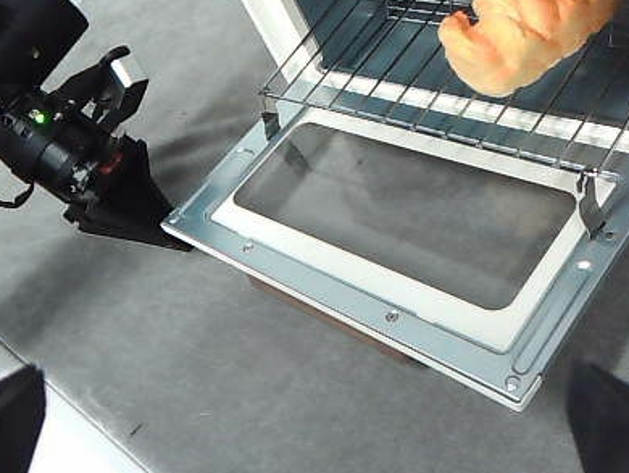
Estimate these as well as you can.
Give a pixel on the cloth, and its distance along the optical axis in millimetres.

I can't tell, because I don't see any cloth.

I want to know how far the spot at pixel [221, 70] is from the camera.

Roughly 702 millimetres

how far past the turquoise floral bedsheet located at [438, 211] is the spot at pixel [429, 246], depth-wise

I don't see any turquoise floral bedsheet in this image.

Let me know the depth of the bread.

Roughly 388 millimetres

the spot at pixel [81, 5] vs the spot at pixel [478, 257], which is further away

The spot at pixel [81, 5]

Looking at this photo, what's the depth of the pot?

I don't see the pot anywhere in the frame.

